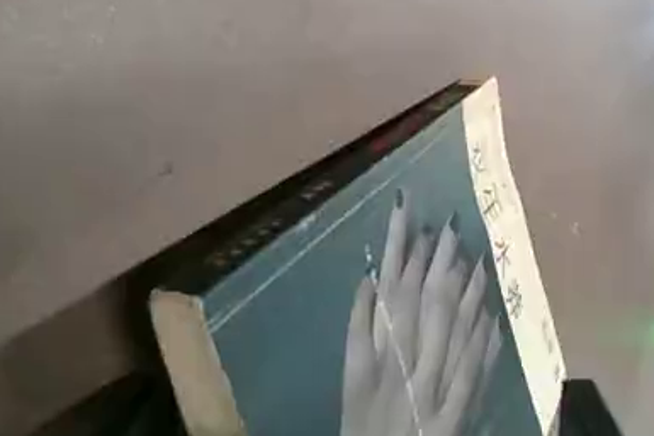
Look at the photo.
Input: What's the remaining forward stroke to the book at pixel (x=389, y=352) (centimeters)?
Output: 3.4 cm.
